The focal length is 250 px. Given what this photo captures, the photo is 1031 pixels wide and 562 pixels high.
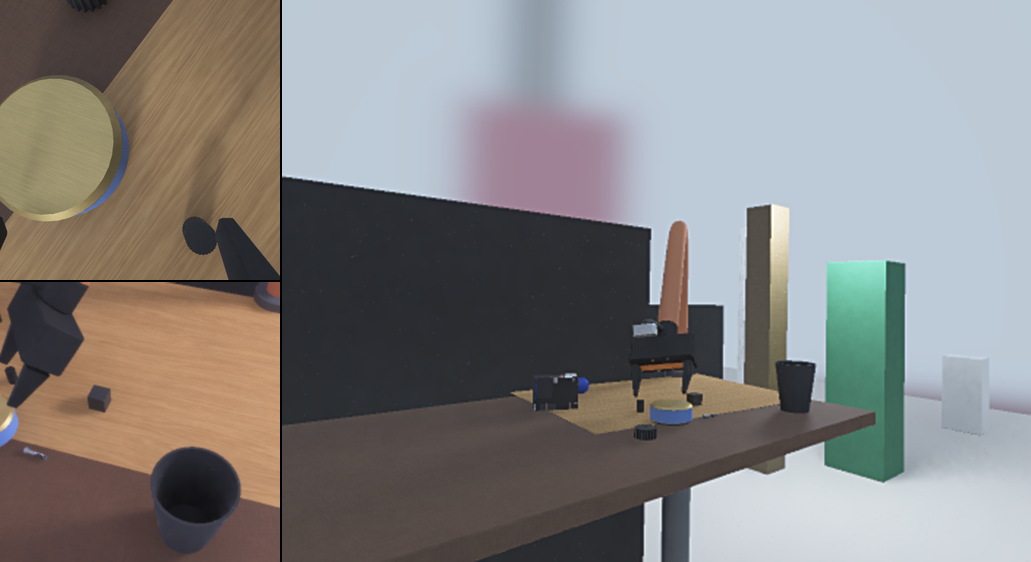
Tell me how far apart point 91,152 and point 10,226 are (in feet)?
0.291

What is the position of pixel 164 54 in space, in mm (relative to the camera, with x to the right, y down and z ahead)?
(17, -60, 175)

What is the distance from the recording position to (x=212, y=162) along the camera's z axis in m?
0.159

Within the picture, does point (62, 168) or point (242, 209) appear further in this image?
point (242, 209)

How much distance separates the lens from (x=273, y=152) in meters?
0.157

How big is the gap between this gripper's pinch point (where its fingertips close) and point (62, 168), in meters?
0.040

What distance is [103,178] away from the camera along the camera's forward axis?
129 millimetres

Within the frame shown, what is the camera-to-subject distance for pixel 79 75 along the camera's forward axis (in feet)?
0.590

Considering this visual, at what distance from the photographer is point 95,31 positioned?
0.606 feet

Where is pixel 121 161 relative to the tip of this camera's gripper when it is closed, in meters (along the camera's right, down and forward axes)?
(0.004, -0.029, 0.021)

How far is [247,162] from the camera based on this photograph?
6.18 inches

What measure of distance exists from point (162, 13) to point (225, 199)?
13.5 centimetres

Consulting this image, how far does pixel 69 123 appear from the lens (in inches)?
5.36

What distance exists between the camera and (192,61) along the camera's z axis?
0.172 meters

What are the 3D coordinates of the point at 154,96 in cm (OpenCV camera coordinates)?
(1.0, -3.0, 17.1)

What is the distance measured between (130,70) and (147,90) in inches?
0.75

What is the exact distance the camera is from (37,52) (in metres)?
0.187

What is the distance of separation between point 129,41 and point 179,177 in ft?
0.336

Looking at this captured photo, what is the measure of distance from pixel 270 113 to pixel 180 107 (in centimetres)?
5.6

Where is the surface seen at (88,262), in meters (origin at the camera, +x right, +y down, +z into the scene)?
(-0.033, 0.078, 0.156)

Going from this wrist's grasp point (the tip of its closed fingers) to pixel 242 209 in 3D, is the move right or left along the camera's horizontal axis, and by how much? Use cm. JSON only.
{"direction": "right", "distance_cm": 7.6}
